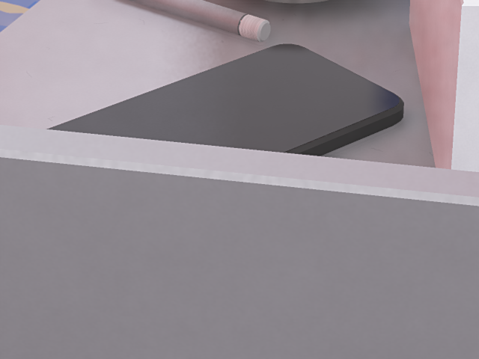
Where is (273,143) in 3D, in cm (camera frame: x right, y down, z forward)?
(1.3, -1.4, 73.1)

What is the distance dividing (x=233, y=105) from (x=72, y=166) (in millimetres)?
440

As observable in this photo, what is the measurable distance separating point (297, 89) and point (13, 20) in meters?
2.110

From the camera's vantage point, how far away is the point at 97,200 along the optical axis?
326mm

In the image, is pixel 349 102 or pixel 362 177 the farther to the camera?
pixel 349 102

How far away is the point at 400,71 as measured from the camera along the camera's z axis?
31.64 inches

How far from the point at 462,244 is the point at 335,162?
1.00 inches

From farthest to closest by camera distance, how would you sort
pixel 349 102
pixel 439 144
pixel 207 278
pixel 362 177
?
1. pixel 349 102
2. pixel 439 144
3. pixel 207 278
4. pixel 362 177

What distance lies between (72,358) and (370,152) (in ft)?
1.300

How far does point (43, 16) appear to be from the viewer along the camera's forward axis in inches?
33.50

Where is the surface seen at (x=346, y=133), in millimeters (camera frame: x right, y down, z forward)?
(42, -18, 742)

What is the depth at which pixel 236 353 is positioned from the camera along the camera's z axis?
1.137 feet

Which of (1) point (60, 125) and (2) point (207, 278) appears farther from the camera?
(1) point (60, 125)

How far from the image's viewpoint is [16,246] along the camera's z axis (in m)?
0.338

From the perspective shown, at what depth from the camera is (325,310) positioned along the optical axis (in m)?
0.334

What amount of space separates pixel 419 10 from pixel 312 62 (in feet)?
0.165

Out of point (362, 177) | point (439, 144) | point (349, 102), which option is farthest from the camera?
point (349, 102)

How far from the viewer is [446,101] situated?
2.270ft

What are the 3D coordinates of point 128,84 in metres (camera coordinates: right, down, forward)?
(-0.047, -0.040, 0.793)

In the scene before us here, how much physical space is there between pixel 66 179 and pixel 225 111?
0.432m

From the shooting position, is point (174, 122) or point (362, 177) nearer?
point (362, 177)

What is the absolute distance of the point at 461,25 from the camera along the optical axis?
648 millimetres

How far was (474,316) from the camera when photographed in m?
0.327
